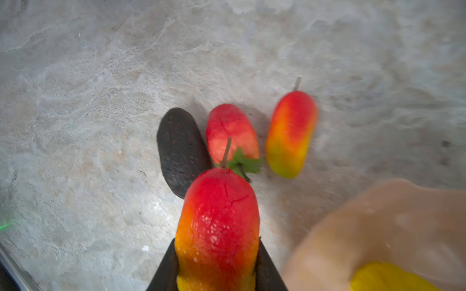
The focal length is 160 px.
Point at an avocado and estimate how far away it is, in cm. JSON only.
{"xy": [185, 158], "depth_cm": 14.9}
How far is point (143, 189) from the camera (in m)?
0.194
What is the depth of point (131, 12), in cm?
20.8
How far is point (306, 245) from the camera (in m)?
0.176
